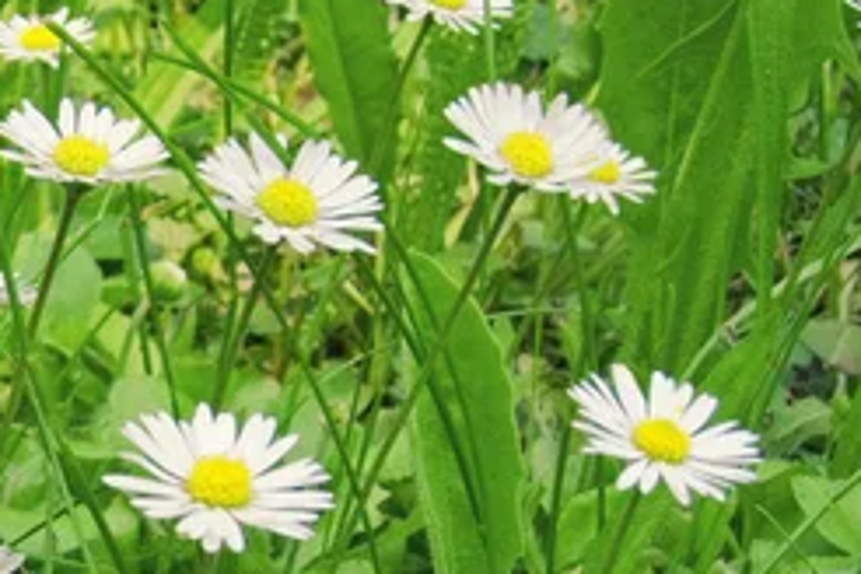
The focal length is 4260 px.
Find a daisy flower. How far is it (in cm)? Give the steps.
Position in the image: (222, 477)
Edges: (127, 456), (330, 502)
Size in pixels = √((330 - 127)² + (502 - 456)²) = 208 px
Real size ≈ 2.2 cm
Depth = focal length × real size / size in pixels = 4260 × 2.2 / 208 = 45.1 cm
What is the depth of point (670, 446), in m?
0.453
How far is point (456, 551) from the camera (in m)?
0.498
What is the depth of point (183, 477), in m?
0.449
